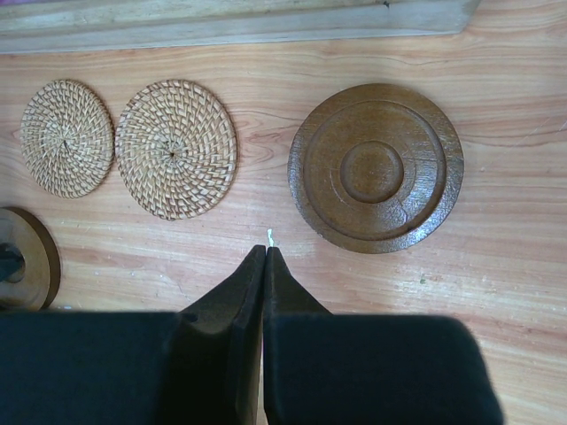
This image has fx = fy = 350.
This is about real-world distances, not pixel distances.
* **range the point at [475, 143] to the point at [50, 249]:** 35.8 cm
* **further back: the point at [19, 145] or the point at [475, 143]:** the point at [19, 145]
* **the point at [531, 104] depth:** 20.0 cm
